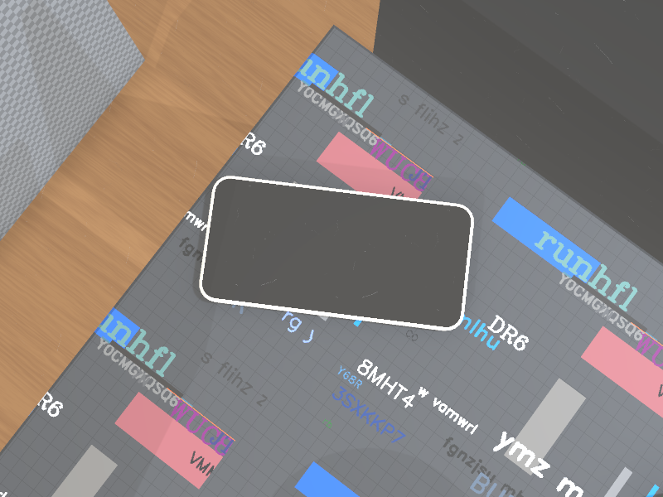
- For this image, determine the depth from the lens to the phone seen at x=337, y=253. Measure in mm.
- approx. 540 mm
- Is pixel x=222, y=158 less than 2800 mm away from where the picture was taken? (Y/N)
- Y
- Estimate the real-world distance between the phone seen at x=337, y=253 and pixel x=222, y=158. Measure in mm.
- approx. 787 mm
